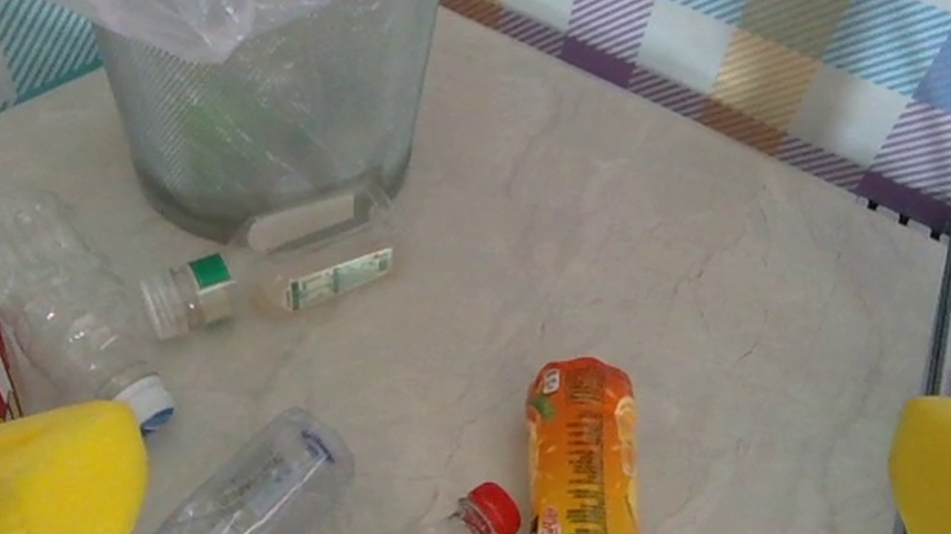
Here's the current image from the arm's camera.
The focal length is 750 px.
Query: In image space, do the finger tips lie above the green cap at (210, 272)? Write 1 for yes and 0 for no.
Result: 0
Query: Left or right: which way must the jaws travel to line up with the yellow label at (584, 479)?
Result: right
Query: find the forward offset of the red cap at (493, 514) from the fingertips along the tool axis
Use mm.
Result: 188
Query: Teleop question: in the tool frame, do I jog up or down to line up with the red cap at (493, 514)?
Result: down
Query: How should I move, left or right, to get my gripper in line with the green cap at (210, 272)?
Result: left
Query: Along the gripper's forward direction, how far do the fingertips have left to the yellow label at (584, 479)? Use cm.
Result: 19.8
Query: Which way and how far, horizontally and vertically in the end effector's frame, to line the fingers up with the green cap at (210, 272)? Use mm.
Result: 181 left, 187 down
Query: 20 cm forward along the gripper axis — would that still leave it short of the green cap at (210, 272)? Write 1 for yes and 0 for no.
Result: 1
